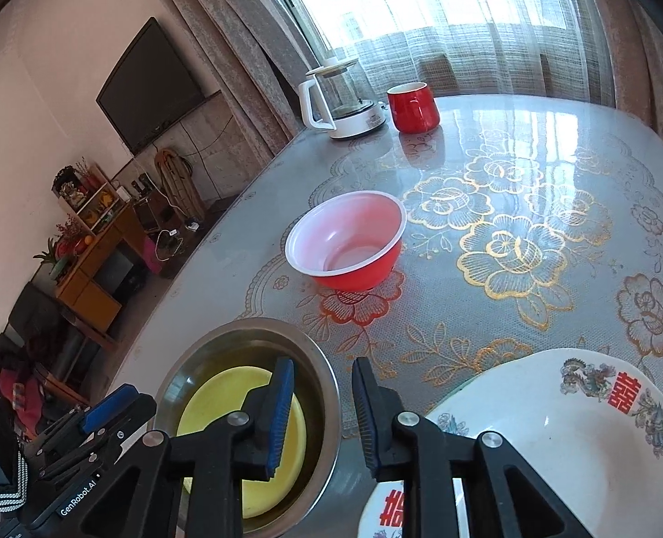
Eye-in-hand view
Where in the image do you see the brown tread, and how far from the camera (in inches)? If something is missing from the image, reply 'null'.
null
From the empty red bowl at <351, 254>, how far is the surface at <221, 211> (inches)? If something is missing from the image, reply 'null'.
approximately 56.3 inches
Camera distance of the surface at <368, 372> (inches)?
approximately 4.1 inches
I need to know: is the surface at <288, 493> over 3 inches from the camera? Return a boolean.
true
